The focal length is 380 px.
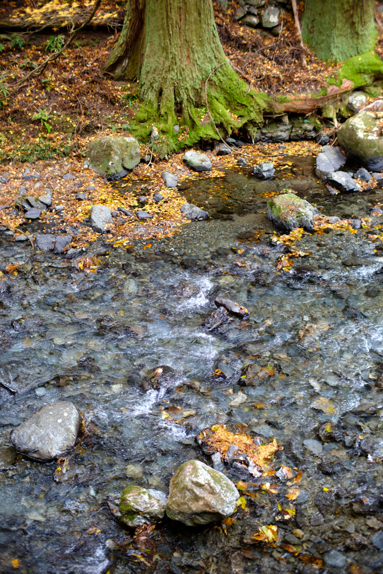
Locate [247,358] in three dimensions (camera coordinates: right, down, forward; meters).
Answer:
(0.62, 0.79, 4.17)

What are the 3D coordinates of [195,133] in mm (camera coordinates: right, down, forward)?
(100, -3918, 9625)

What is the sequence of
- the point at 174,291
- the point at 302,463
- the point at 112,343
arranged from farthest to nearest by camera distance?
the point at 174,291 → the point at 112,343 → the point at 302,463

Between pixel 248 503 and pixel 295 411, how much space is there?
1000 millimetres

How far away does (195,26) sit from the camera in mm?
9086

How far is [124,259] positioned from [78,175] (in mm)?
3360

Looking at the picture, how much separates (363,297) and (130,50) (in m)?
8.79

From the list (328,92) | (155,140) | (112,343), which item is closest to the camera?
(112,343)

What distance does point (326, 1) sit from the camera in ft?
36.9

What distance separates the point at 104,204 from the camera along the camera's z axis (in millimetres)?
7375

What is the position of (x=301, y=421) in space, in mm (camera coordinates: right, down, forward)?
(1001, 1217, 3426)

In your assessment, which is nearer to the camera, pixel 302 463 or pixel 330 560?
pixel 330 560

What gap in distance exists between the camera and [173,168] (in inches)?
354

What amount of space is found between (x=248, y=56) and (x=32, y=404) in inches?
443

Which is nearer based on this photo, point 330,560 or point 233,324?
point 330,560

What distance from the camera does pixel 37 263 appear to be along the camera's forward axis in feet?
19.1

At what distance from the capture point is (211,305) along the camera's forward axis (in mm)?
5031

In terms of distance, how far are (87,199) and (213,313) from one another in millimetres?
4142

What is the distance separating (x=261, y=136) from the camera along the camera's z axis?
419 inches

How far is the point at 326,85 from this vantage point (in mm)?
10906

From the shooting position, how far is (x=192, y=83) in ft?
31.3

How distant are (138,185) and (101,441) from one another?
238 inches

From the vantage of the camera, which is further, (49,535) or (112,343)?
(112,343)
